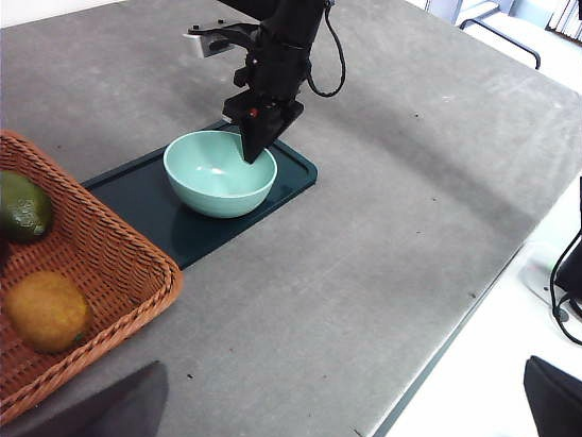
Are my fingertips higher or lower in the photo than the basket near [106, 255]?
lower
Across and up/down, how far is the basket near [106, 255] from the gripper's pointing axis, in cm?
left: 23.0 centimeters, down: 9.0 centimeters
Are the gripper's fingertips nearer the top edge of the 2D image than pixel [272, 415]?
yes
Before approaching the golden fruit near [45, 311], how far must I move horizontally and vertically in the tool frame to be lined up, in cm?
left: 24.4 centimeters, down: 10.7 centimeters
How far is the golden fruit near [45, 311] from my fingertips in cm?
36.2 centimeters
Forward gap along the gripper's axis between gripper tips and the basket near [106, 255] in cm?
32.6 centimeters
